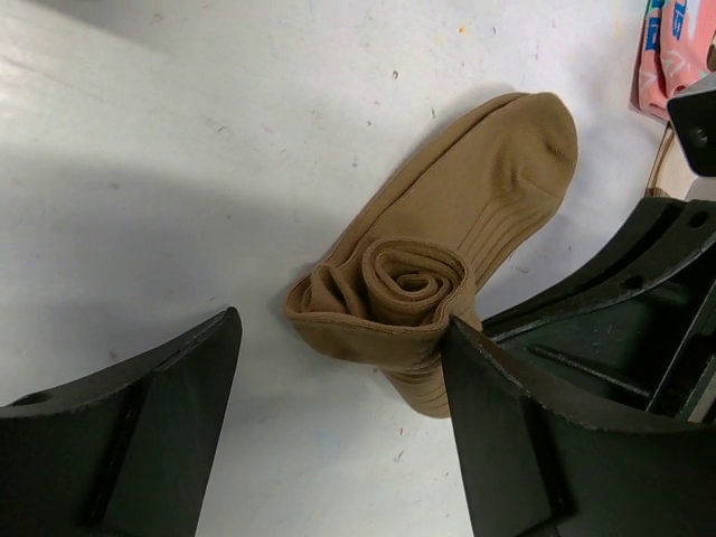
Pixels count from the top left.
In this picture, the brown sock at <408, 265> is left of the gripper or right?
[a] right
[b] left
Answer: a
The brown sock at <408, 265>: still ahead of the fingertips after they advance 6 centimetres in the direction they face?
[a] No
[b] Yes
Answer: a
